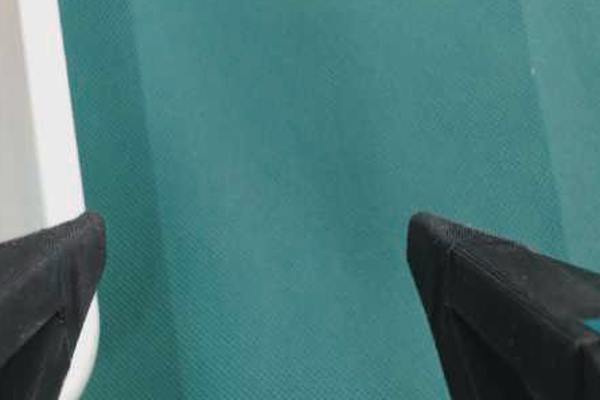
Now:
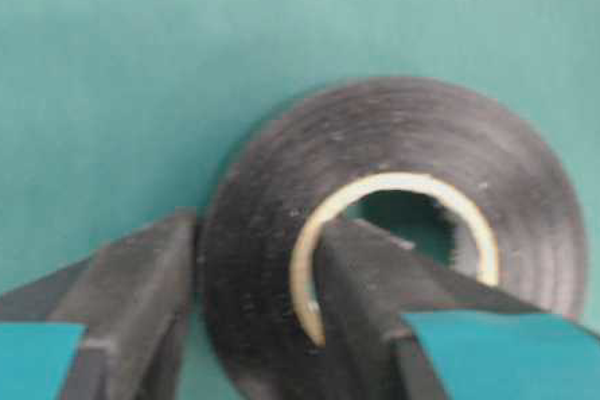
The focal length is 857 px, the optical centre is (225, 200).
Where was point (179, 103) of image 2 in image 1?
out of view
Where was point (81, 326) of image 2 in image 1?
on the gripper
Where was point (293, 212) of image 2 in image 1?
out of view
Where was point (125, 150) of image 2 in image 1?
out of view
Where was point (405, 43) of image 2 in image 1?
out of view
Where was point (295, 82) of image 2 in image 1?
out of view
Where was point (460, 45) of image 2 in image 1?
out of view
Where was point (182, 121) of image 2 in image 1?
out of view
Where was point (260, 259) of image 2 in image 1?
out of view
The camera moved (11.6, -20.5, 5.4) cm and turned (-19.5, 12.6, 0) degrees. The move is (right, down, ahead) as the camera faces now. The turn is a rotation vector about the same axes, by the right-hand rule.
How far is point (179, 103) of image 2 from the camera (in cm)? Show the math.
In image 1: out of view, so can't triangulate
Depth by eye: about 16.5 cm
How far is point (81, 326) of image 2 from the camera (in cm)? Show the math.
In image 1: it moves with the camera, so can't triangulate
Depth by eye: about 9.1 cm
